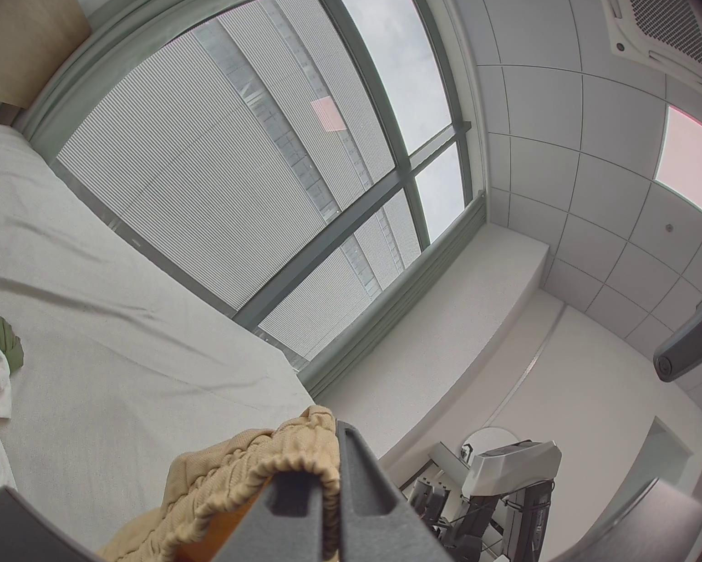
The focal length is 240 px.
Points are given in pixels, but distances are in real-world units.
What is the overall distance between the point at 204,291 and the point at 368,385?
1505 mm

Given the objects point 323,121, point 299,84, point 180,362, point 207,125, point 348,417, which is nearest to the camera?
point 180,362

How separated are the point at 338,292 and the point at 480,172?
1.974m

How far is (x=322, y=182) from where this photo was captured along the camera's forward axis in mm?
1444

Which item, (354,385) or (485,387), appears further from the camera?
(485,387)

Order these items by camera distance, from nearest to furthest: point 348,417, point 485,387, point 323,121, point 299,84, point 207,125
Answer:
1. point 207,125
2. point 299,84
3. point 323,121
4. point 348,417
5. point 485,387

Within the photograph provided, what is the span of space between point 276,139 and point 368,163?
69.7 cm

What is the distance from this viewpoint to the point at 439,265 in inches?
90.07

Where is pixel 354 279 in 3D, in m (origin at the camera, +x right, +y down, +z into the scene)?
(0.032, -0.014, 1.893)

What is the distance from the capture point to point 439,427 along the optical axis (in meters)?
2.151

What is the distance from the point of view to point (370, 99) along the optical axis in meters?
1.378

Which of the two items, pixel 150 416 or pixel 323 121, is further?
pixel 323 121

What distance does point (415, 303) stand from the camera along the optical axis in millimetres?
2280

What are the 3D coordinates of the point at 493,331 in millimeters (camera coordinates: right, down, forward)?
(1285, 426, 1938)

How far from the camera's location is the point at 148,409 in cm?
31.7

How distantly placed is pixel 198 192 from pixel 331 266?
0.980 metres

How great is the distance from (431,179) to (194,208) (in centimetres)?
189.7

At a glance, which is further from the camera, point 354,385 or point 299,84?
point 354,385

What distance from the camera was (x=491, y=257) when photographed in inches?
93.35

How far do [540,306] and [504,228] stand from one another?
43.60 inches

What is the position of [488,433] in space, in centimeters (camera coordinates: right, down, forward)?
(147.8, 153.9, 199.7)

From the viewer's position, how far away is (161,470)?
0.782ft

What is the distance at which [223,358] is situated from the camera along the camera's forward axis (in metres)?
0.778
